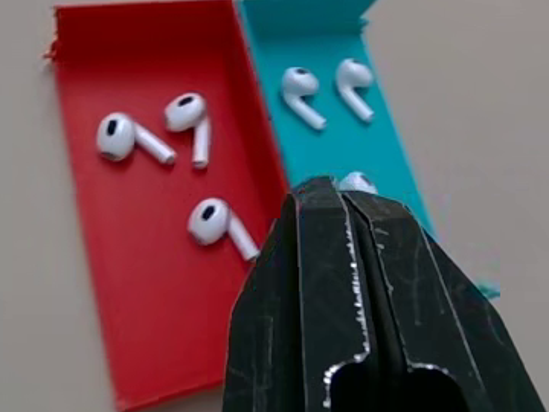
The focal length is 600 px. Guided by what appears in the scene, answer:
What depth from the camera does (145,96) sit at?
25.6 centimetres

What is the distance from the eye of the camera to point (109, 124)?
23.7cm

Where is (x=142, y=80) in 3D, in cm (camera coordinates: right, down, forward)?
(-5.6, -5.4, 25.8)

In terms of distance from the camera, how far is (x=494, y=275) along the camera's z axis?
0.903 feet

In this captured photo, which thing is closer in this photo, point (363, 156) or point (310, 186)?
point (310, 186)

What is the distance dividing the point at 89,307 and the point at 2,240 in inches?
1.59

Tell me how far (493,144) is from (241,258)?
14.7cm

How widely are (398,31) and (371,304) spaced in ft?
0.885

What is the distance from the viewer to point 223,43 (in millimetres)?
265

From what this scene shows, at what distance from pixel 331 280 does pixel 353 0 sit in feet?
0.773

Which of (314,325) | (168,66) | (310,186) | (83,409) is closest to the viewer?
(314,325)

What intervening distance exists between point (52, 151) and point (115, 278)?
0.189 feet

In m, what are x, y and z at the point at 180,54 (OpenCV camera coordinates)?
(-0.041, -0.067, 0.266)

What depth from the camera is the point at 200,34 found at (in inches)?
10.31

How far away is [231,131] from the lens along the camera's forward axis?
0.857 ft

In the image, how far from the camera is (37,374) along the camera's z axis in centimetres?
21.4

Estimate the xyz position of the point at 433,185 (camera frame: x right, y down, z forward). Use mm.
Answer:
(76, -10, 283)

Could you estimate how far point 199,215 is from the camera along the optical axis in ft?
0.774

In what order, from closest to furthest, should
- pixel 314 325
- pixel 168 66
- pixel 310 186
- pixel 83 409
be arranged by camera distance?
1. pixel 314 325
2. pixel 310 186
3. pixel 83 409
4. pixel 168 66

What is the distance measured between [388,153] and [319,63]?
0.054m

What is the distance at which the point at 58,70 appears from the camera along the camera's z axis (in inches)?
9.84

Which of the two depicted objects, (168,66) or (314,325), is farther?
(168,66)

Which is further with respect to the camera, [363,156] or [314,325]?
[363,156]
